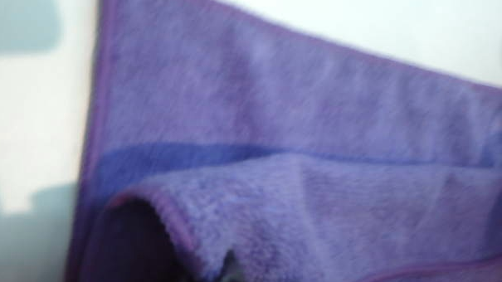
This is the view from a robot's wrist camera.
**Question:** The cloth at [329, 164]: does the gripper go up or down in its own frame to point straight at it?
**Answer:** down

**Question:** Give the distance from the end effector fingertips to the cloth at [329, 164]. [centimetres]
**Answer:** 8.8

